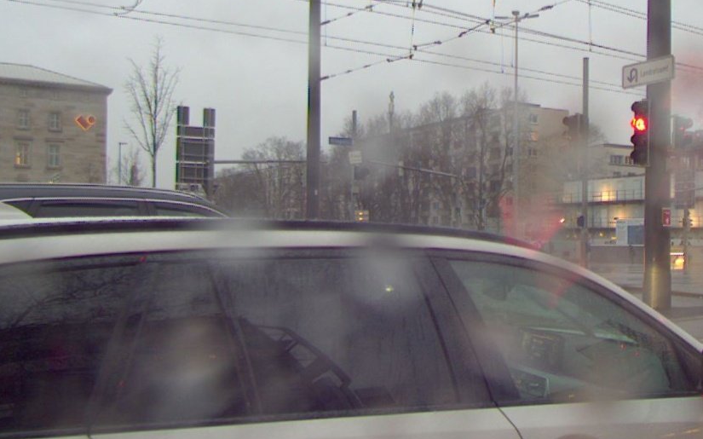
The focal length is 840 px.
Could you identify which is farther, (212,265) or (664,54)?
(664,54)

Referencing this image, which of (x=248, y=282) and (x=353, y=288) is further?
(x=353, y=288)

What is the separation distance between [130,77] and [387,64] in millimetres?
6880

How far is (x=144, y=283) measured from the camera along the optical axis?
2078 millimetres

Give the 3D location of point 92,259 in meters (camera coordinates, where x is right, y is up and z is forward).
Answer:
(-0.61, -0.09, 2.01)

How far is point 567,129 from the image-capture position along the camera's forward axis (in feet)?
49.9

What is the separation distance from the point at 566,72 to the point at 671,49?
1887 mm

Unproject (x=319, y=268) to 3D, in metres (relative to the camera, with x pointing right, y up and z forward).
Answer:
(-0.09, -0.13, 2.32)

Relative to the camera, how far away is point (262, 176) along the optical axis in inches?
90.9

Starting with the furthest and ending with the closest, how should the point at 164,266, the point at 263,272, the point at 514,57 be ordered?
the point at 514,57, the point at 263,272, the point at 164,266

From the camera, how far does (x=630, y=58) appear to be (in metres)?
14.7

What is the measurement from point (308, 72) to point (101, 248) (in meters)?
24.0

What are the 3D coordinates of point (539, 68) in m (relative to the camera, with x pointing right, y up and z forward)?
(3.41, 2.62, 15.02)

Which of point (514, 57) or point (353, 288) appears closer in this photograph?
point (353, 288)

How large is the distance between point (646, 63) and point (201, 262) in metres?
13.7

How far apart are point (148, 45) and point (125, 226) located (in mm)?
21310

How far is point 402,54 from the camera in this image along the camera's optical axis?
2318cm

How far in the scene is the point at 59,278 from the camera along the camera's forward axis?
201 cm

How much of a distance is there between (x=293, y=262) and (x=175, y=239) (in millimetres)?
361

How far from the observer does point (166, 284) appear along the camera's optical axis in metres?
2.11

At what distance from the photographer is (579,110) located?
52.7 ft

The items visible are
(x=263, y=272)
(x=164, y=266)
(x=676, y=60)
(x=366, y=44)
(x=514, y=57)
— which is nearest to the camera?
(x=164, y=266)

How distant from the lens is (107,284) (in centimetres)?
207
